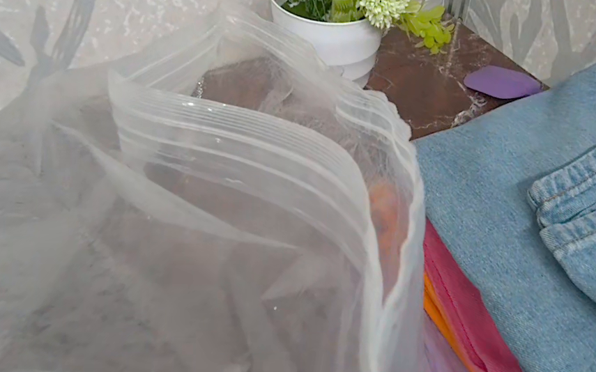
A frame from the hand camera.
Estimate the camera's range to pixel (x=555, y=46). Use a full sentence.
The camera is separated from pixel (x=555, y=46) by 23.8 in.

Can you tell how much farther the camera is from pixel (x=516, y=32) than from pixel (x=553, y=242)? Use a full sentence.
Along the optical axis, pixel (x=516, y=32) lies beyond pixel (x=553, y=242) by 15.6 in.

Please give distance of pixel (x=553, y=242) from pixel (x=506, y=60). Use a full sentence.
Pixel (x=553, y=242) and pixel (x=506, y=60) are 16.5 in apart.

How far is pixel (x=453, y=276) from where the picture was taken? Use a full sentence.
The camera is separated from pixel (x=453, y=276) by 11.7 in.

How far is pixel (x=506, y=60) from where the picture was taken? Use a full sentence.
The camera sees pixel (x=506, y=60) at a depth of 23.8 in.

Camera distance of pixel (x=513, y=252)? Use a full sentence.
Judging by eye, pixel (x=513, y=252) is 10.6 in from the camera.

